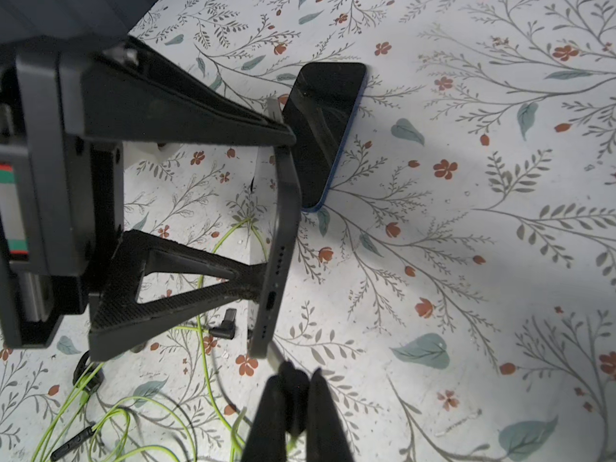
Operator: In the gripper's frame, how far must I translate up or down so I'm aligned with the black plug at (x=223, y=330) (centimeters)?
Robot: 9.4 cm down
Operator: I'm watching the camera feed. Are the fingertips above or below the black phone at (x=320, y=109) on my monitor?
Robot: below
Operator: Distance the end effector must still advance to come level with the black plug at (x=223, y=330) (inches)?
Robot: roughly 4.6 in
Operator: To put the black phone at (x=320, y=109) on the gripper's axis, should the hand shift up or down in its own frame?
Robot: up
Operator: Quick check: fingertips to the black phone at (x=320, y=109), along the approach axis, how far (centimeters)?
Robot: roughly 24.4 cm
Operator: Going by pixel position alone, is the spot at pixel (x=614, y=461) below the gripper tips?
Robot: yes
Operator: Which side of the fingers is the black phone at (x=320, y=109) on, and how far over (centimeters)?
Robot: 1.5 cm to the right
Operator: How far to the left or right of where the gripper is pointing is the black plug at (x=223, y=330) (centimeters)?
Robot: 5.9 cm to the left
